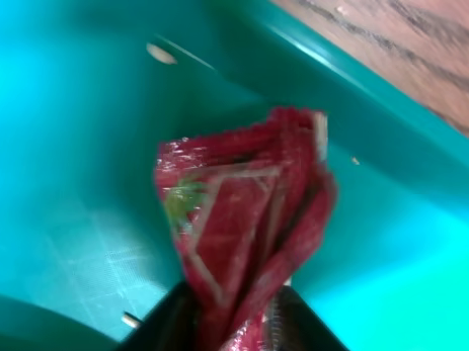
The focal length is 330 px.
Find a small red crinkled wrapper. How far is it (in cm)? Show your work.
Pixel: (246, 185)
Edge pixels: (180, 256), (325, 223)
Size in pixels = sqrt((325 - 180)**2 + (256 - 223)**2) = 149 px
Real size ~ 3.7 cm
Distance from the camera = focal length * real size / size in pixels = 330 * 3.7 / 149 = 8.2 cm
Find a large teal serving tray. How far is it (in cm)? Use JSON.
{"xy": [48, 104], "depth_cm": 7.6}
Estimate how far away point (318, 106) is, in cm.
7.9
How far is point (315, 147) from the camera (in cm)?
7.9
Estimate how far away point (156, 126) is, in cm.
7.7
